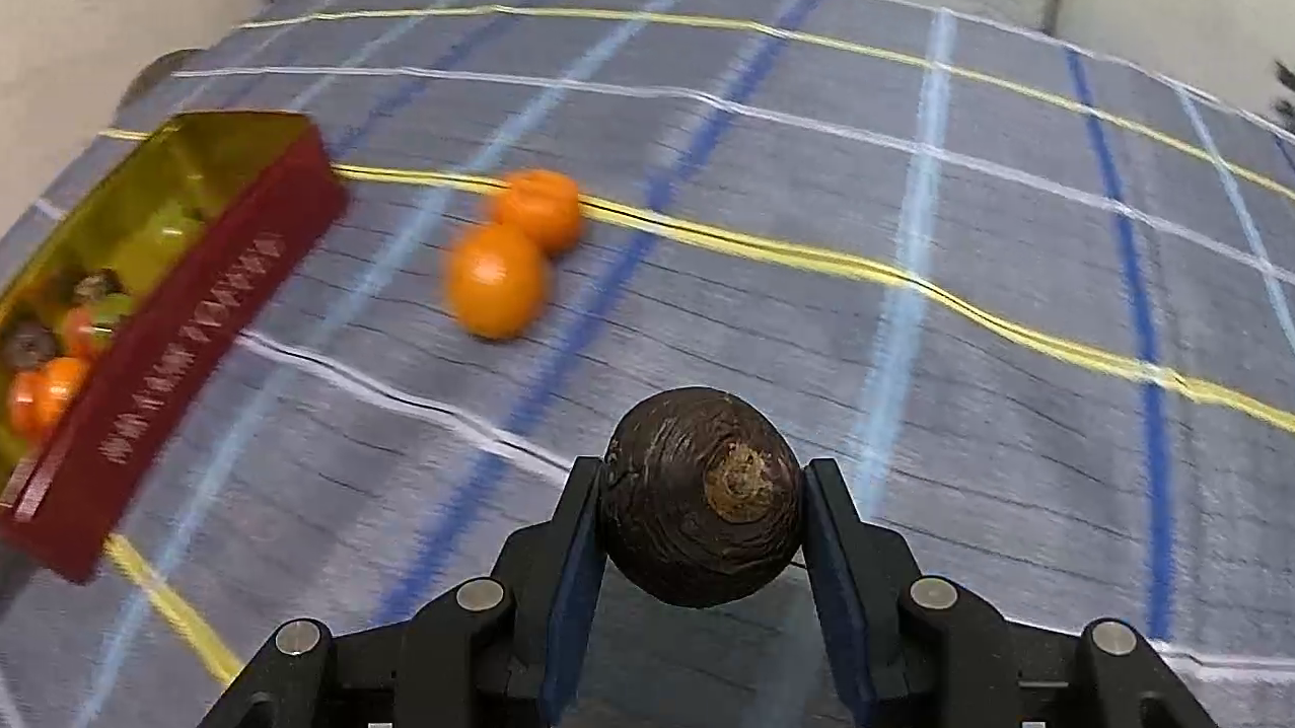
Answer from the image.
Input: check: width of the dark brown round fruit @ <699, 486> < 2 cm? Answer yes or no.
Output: no
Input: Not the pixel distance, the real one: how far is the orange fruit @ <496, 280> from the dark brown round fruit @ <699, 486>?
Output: It comes to 12.3 cm.
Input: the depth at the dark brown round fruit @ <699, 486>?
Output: The depth is 9.8 cm.
